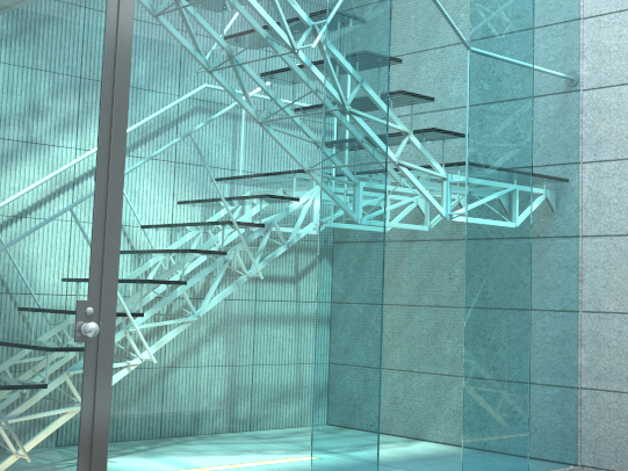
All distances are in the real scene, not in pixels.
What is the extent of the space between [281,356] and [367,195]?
73cm

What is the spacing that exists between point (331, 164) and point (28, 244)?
1.34 meters

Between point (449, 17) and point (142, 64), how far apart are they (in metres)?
1.76

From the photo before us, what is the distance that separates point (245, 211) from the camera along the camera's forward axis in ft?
13.2

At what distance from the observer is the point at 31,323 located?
3.44 meters

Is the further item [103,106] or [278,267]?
[278,267]

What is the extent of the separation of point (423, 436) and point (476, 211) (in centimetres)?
107

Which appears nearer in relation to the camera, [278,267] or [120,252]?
[120,252]

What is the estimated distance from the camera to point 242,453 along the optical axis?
4.00 m

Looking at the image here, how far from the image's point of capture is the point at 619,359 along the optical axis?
17.5ft

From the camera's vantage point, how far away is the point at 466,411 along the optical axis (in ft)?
15.9

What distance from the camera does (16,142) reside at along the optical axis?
11.2 ft

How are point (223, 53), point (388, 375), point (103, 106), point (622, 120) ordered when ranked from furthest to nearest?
point (622, 120) → point (388, 375) → point (223, 53) → point (103, 106)

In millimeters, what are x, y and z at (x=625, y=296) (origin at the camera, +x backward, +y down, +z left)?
(-5313, 316, -1614)

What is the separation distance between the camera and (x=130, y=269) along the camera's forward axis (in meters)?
3.69

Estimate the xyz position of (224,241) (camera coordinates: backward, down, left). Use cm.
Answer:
(-396, 2, 34)

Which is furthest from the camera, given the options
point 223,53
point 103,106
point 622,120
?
point 622,120

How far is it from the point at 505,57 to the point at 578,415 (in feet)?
6.51

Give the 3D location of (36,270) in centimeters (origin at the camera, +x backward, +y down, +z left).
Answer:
(-346, 12, 92)

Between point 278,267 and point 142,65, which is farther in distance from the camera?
point 278,267

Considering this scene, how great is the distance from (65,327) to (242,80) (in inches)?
46.8

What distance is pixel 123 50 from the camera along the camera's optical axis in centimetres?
367

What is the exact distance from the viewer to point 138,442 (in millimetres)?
3701
